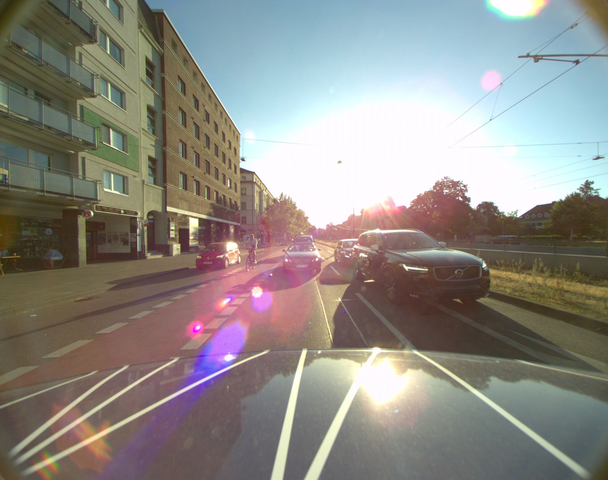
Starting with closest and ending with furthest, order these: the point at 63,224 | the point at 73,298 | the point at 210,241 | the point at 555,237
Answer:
the point at 73,298, the point at 63,224, the point at 210,241, the point at 555,237

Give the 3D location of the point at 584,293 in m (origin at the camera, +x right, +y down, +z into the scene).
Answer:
(7.20, 1.32, 5.51)

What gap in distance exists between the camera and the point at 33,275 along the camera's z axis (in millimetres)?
9613

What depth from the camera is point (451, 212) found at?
200ft

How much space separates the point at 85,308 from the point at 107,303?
477 mm

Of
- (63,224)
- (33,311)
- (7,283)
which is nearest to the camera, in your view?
(33,311)

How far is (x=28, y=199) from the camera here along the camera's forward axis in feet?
29.6

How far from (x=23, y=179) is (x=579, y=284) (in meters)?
20.0

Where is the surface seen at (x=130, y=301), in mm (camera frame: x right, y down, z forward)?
(-5221, 1748, 6378)

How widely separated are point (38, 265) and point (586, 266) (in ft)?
79.7

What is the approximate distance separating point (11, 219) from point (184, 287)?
10.9 metres

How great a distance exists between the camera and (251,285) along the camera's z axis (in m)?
7.91

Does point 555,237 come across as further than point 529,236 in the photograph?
No

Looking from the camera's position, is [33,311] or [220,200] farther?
[220,200]

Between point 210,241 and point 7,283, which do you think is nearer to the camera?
point 7,283

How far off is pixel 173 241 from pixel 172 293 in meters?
14.4

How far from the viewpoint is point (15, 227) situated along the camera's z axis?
10.8 metres

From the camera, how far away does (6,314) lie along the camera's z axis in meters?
4.98

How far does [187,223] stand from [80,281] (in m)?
13.5

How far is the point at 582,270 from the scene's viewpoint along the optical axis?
23.3 feet

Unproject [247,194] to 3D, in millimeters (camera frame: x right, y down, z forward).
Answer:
(-13817, -11444, 50788)

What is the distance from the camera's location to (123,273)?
1056 centimetres

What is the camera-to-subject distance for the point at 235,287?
25.0 feet
